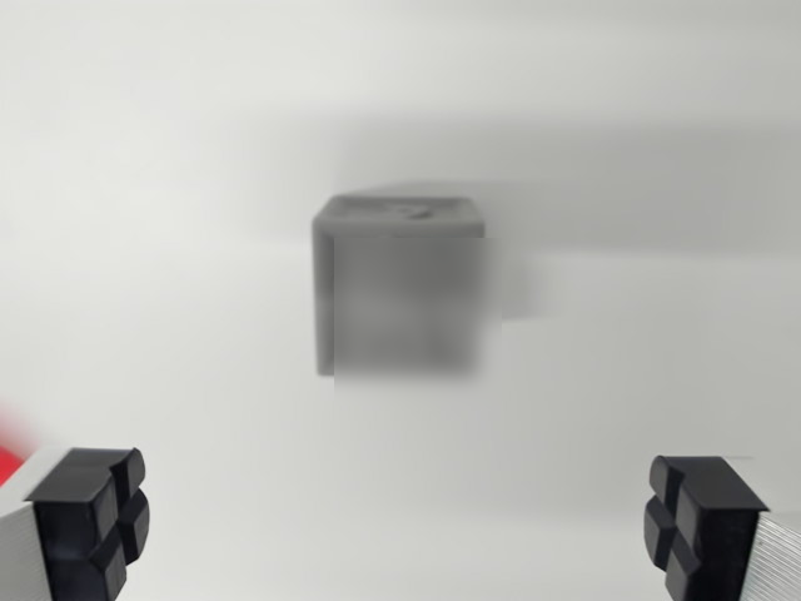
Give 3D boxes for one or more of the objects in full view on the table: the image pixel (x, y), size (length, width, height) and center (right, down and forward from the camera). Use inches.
1. gray box: [396, 277]; [2.3, 2.0, 2.1]; [0.1, -0.4, 9.0] in

